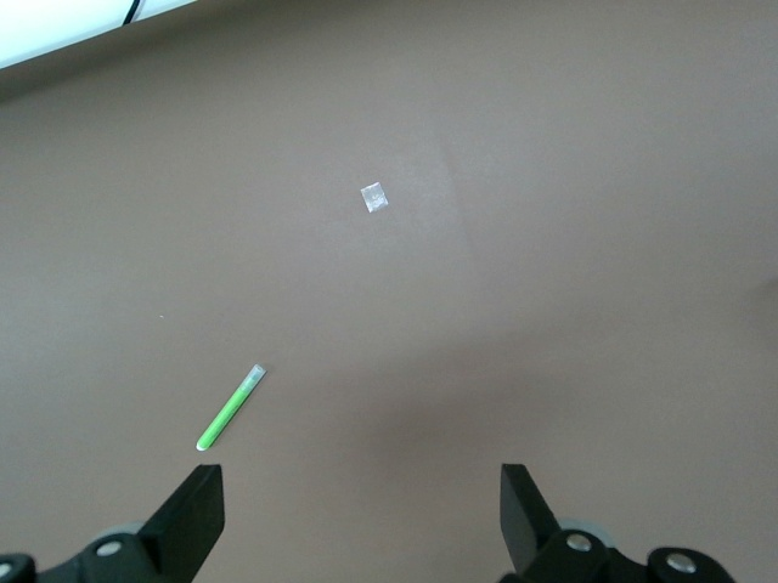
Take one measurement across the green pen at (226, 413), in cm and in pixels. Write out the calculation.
Real span ≈ 13.5 cm
Opposite edges: (199, 450), (262, 366)
Apparent span = √((262 - 199)² + (450 - 366)²) = 105 px
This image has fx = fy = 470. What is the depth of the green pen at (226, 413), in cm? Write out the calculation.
Depth = focal length × real span / apparent span = 470 × 13.5 / 105 = 60.4 cm
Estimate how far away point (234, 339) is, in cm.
58.2
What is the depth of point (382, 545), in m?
0.59
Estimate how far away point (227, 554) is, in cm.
60.7
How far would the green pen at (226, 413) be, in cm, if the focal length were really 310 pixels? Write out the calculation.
Depth = focal length × real span / apparent span = 310 × 13.5 / 105 = 39.9 cm
